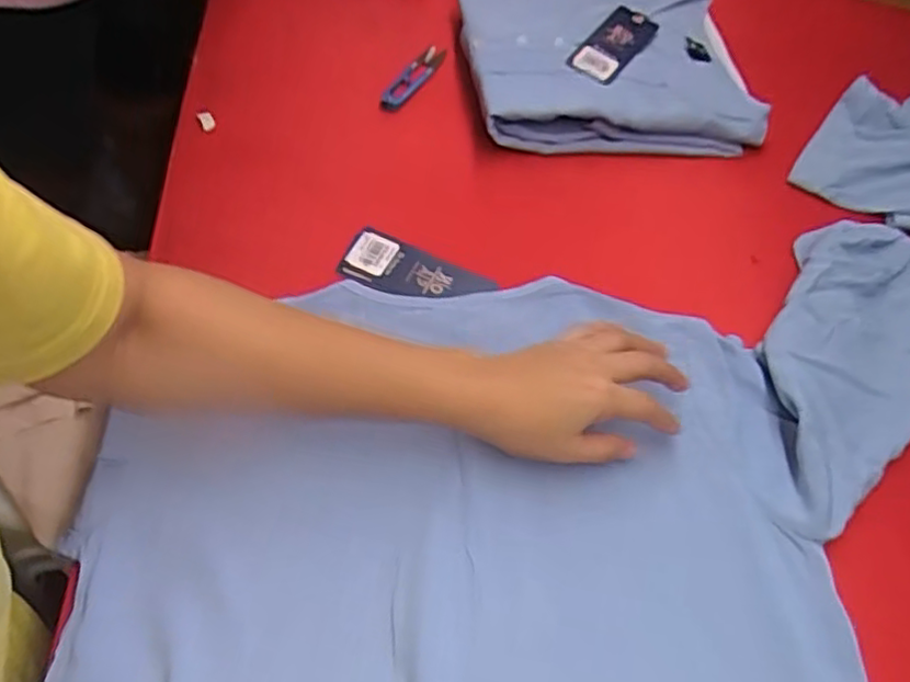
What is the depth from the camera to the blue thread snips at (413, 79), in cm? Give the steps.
Edge pixels: (439, 49), (383, 110)
Physical span parallel to the image plane: about 7.6 cm
Span in pixels = sqrt((439 - 383)^2 + (110 - 49)^2) = 83 px
Focal length: about 710 px
Depth = focal length * physical span / span in pixels = 710 * 7.6 / 83 = 65.0 cm
